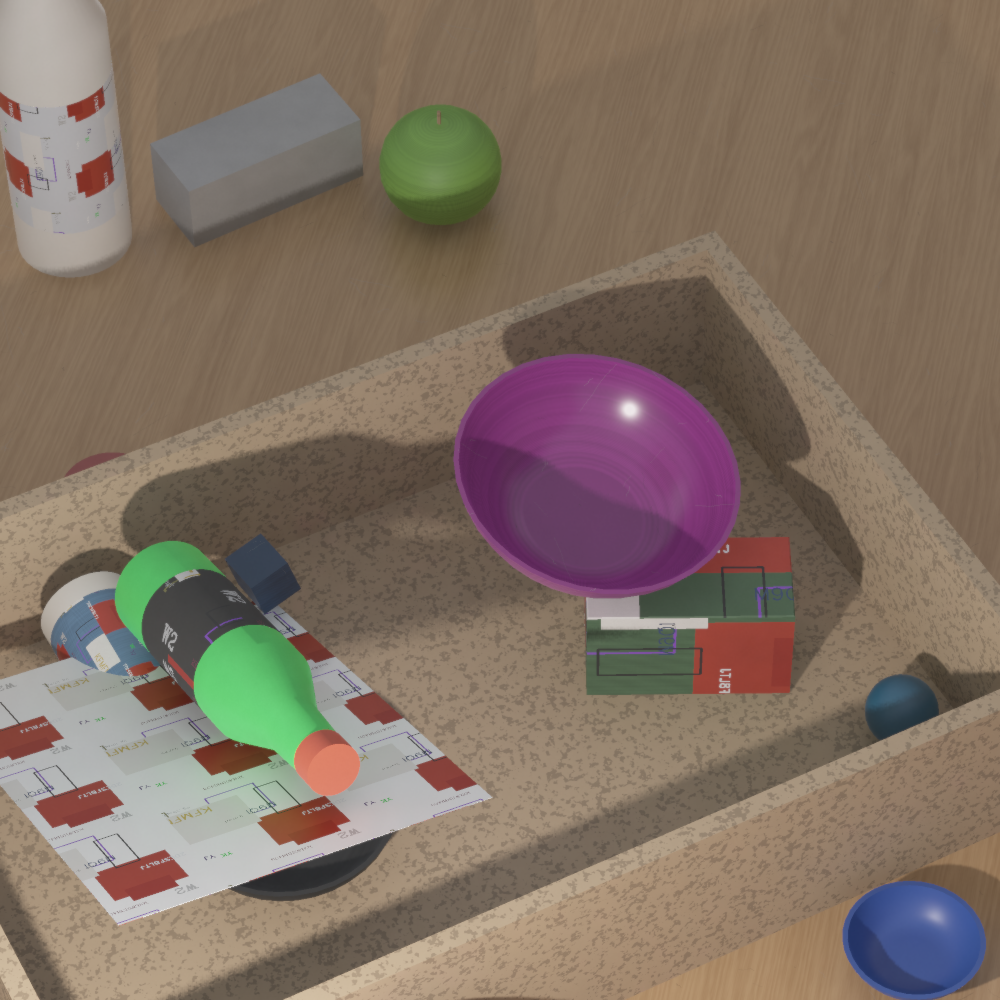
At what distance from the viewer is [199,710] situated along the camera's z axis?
2059 mm

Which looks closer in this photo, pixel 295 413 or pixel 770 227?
pixel 295 413

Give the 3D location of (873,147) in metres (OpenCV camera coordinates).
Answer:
(0.252, -0.238, 2.508)

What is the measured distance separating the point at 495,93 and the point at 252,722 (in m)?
0.716

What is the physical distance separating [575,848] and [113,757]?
27.9 cm

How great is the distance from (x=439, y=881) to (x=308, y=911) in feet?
0.250

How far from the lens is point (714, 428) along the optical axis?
217.2 centimetres

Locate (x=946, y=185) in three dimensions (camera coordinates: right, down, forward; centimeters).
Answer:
(29.9, -21.0, 248.3)

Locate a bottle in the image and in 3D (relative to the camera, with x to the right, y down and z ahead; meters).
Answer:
(231, 661), at (-0.143, 0.086, 1.982)

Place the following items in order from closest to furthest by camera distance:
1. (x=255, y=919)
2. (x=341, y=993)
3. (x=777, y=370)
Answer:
(x=341, y=993) → (x=255, y=919) → (x=777, y=370)

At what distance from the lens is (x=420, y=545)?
227.4 centimetres

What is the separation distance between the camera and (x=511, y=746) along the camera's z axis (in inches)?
85.42

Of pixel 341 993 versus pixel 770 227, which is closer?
pixel 341 993

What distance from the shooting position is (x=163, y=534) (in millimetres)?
2214

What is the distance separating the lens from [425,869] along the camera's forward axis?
2112mm

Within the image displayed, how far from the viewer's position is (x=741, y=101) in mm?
2540

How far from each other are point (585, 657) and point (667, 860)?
0.259 meters

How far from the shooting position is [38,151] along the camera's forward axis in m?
2.353
